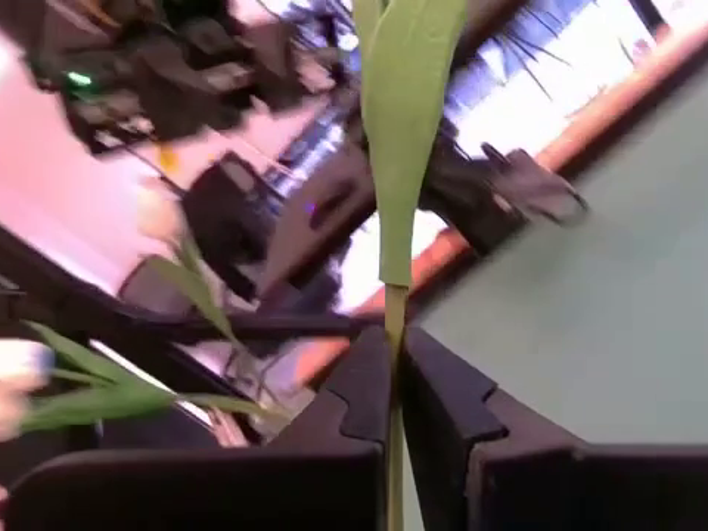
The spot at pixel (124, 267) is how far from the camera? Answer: roughly 3.457 metres
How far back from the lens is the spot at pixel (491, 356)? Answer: roughly 0.417 metres
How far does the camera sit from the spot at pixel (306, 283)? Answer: roughly 0.917 metres
